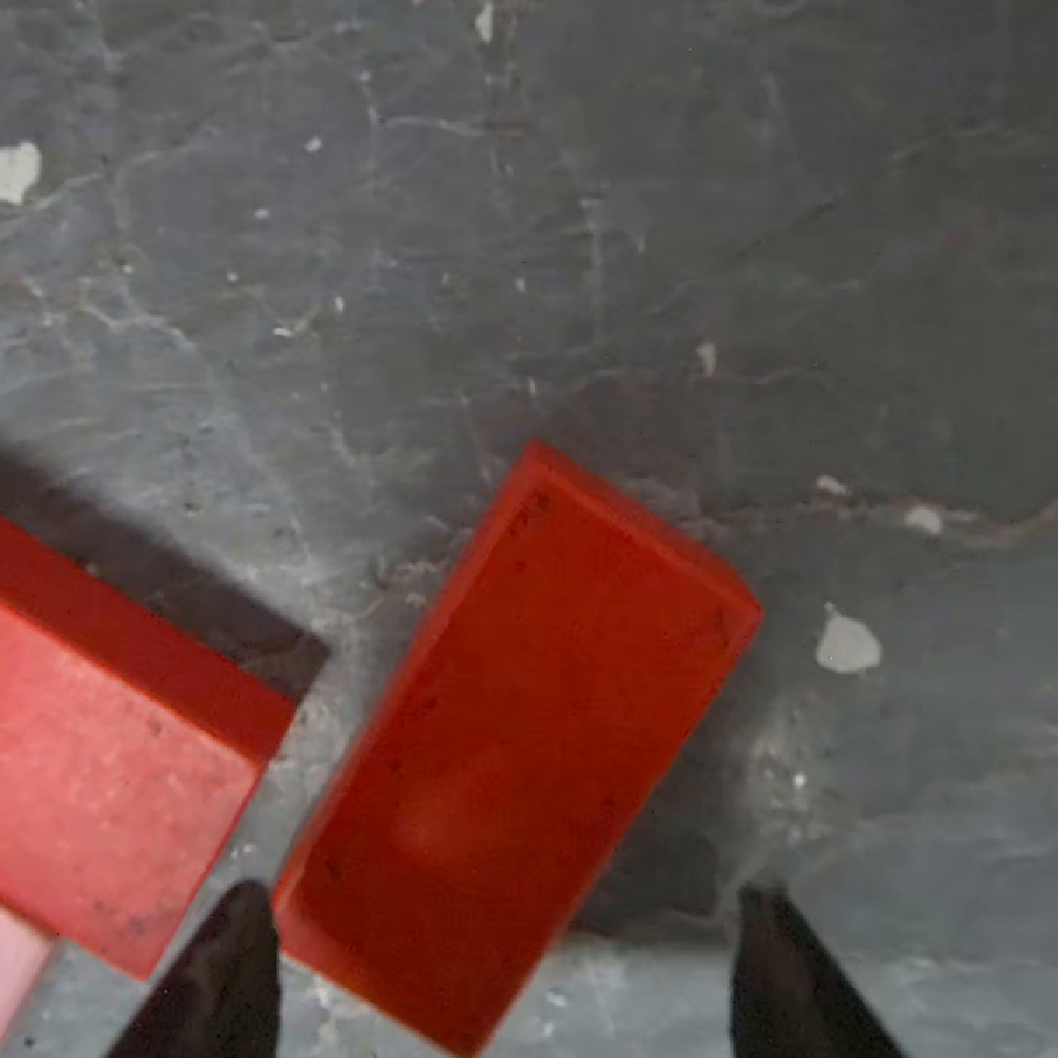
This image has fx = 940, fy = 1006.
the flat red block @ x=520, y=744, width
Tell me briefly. The flat red block @ x=520, y=744: about 1.2 in.
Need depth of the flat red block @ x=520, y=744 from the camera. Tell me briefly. 4.0 in from the camera.
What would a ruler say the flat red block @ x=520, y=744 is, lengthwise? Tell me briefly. Maybe 2.4 in.
